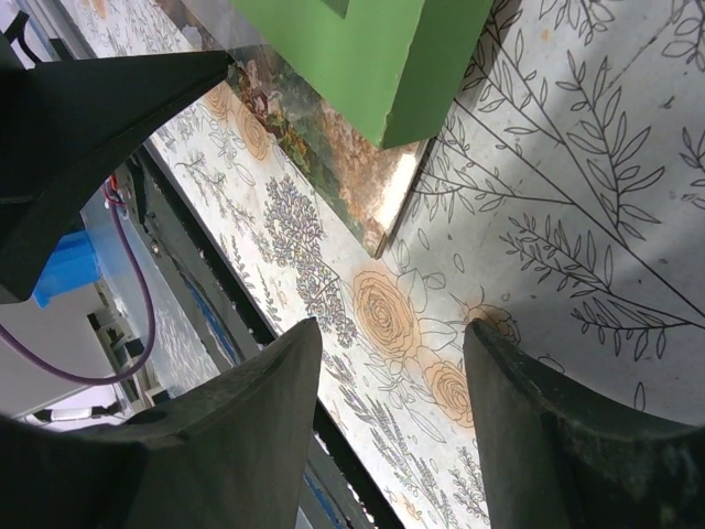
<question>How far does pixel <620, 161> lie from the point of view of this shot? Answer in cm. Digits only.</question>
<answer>9.4</answer>
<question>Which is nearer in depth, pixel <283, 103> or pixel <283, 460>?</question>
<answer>pixel <283, 460></answer>
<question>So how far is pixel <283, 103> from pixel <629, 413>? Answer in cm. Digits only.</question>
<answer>15.6</answer>
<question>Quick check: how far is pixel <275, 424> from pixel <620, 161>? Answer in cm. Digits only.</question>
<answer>8.9</answer>
